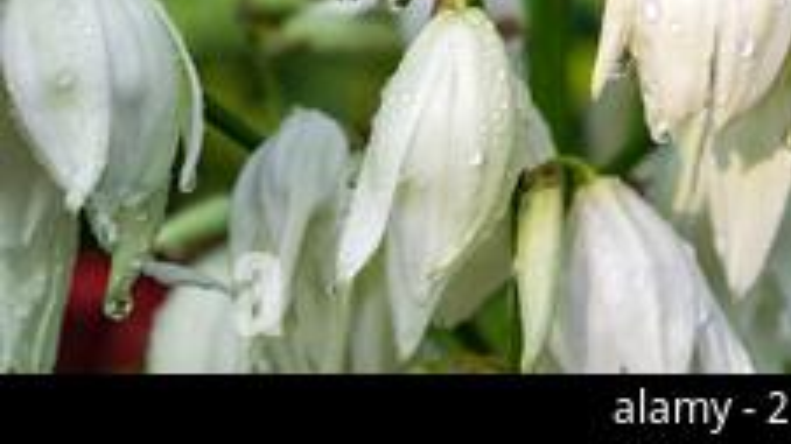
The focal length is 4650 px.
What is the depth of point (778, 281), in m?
0.786
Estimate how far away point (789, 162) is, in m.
0.748
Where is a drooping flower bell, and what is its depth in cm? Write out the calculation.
Position in the image: (439, 166)
Edges: (400, 351), (484, 15)
Apparent span = sqrt((484 - 400)**2 + (351 - 15)**2) = 346 px
Real span ~ 5.3 cm
Distance from the camera = focal length * real span / apparent span = 4650 * 5.3 / 346 = 71.2 cm
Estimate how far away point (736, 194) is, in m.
0.754
